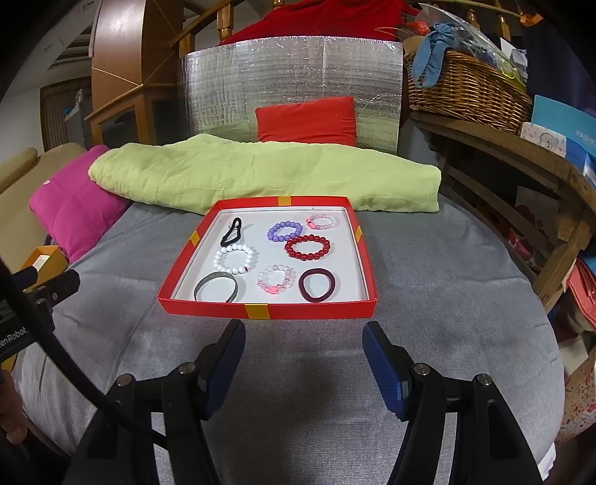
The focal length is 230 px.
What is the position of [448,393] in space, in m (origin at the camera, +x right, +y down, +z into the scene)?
(0.055, 0.048, 0.062)

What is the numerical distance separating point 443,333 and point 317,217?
0.288 m

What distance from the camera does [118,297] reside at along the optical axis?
27.6 cm

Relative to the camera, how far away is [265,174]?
449mm

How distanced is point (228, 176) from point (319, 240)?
24.8 cm

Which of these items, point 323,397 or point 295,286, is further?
point 295,286

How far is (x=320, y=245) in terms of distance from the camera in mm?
351

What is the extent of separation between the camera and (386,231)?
1.326ft

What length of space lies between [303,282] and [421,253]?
21.4 cm

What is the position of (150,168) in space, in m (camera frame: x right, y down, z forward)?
(-0.361, -0.226, 0.423)

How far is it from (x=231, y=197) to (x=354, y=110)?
0.698 m

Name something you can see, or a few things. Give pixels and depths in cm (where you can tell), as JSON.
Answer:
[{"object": "grey bangle", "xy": [217, 288]}, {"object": "silver foil panel", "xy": [291, 82], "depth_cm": 74.5}, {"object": "red cushion", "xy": [306, 121], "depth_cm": 78.7}, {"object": "wicker basket", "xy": [466, 82]}, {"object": "red tray", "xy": [266, 312], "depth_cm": 24.5}, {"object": "maroon hair tie", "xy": [319, 285]}]

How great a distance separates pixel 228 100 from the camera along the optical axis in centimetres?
80.1

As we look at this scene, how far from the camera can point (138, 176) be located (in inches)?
15.83

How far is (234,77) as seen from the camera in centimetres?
72.6

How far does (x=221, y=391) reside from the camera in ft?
0.239

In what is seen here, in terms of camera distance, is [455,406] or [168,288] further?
[168,288]

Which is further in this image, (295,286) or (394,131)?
(394,131)
